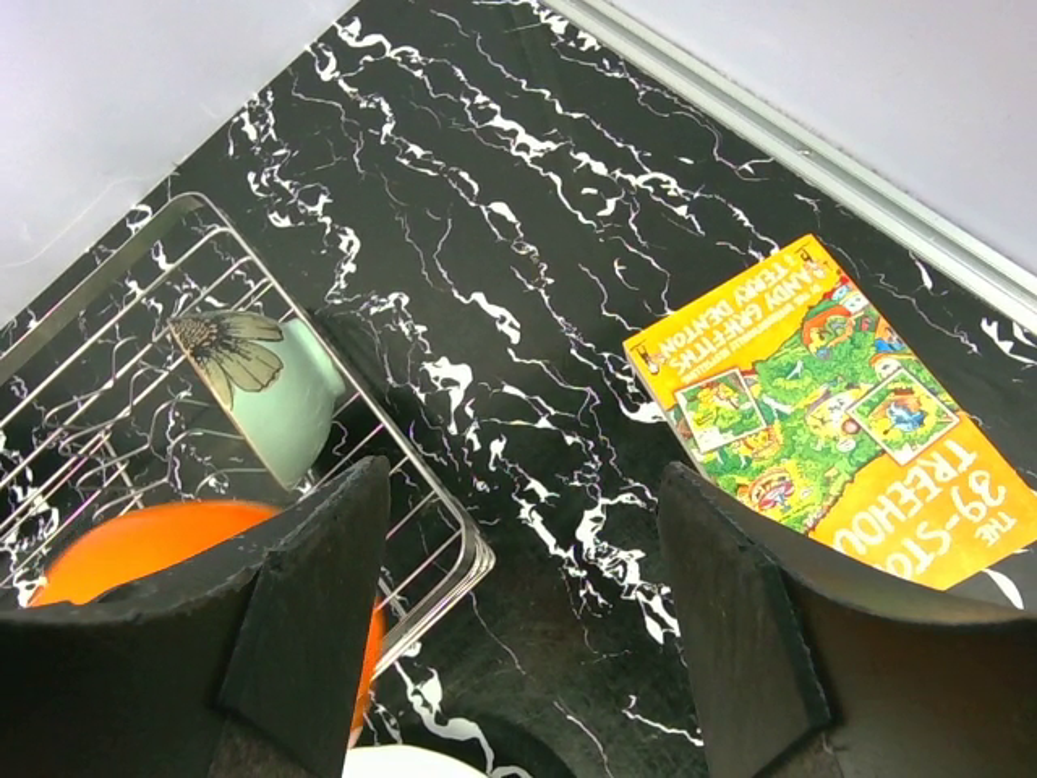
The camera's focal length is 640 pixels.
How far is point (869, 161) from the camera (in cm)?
41.5
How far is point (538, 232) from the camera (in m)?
0.453
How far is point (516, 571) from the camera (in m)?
0.386
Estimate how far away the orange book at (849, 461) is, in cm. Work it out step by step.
Actual span ≈ 19.7 cm
Opposite edges: (706, 294), (954, 583)
Apparent span = √((954 - 706)² + (583 - 294)²) = 381 px
Distance from the camera = focal length · actual span / apparent span = 640 · 19.7 / 381 = 33.1 cm
